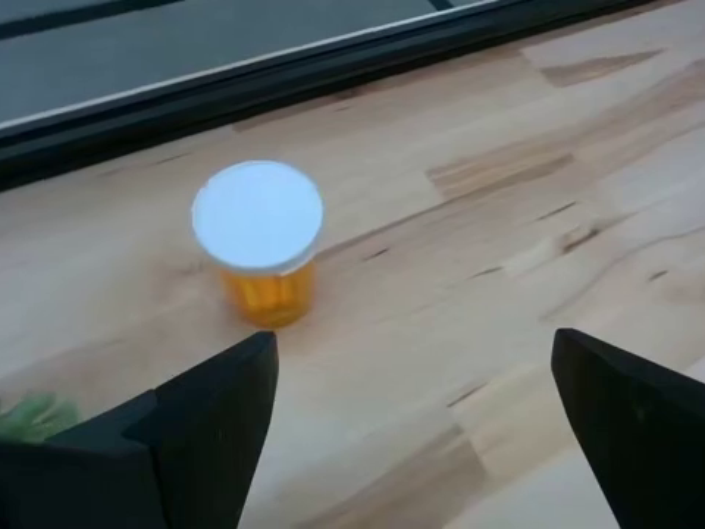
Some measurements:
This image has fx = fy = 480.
Q1. Taking depth into account, what's the distance between the spot at pixel [695, 185] and the spot at pixel [620, 276]?
A1. 3.7 inches.

Q2. What's the distance from my viewpoint to the spot at pixel [594, 431]?
A2. 3.4 inches.

Q3. How far away does the spot at pixel [695, 185] sit from the point where this was shot?
A3. 10.9 inches.

